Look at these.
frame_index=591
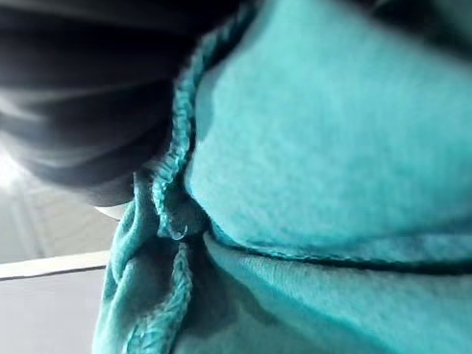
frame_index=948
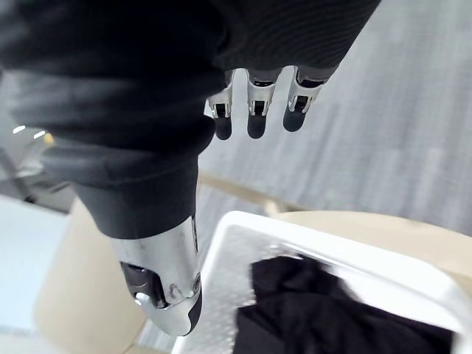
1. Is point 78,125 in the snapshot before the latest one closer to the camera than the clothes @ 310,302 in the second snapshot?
Yes
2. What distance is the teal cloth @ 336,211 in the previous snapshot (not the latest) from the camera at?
4.9 cm
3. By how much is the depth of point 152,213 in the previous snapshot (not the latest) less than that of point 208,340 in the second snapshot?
20.7 cm
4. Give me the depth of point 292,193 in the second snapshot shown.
88.9 cm
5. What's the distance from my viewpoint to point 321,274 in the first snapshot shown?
5.7 cm
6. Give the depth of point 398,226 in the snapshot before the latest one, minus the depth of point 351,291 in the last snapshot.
-19.0 cm
